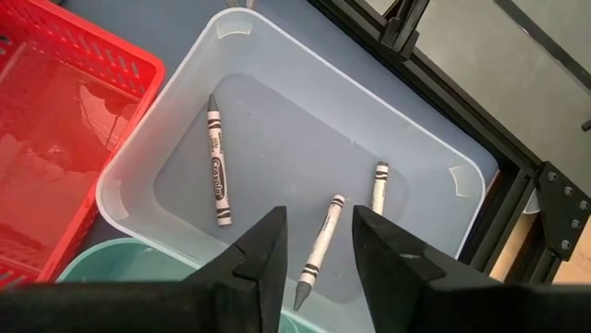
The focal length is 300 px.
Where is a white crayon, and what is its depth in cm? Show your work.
Position in the image: (214, 121)
Edge pixels: (211, 94), (224, 225)
Size in the image = sqrt((224 - 211)^2 + (225 - 94)^2) = 132 px
Real size: about 8.8 cm
Distance = focal length * real size / size in the image = 300 * 8.8 / 132 = 20.0 cm
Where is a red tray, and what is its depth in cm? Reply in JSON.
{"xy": [80, 80], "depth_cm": 19.1}
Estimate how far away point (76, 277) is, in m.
0.140
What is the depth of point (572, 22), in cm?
126.5
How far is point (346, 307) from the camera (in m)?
0.218
